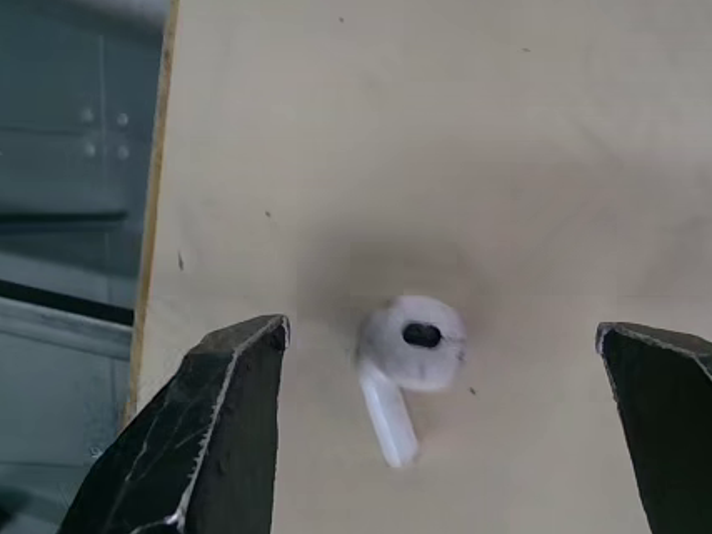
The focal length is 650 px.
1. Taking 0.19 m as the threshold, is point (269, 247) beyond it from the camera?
nope
